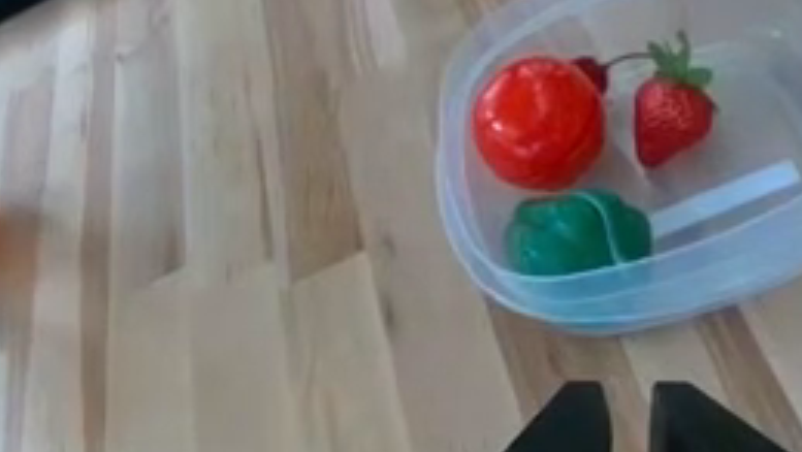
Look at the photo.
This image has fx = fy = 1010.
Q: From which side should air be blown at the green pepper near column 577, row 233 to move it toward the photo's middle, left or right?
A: right
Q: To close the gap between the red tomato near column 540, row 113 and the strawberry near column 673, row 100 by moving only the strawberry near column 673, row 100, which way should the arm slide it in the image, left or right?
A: left
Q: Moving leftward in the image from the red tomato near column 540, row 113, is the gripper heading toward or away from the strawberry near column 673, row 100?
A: away from
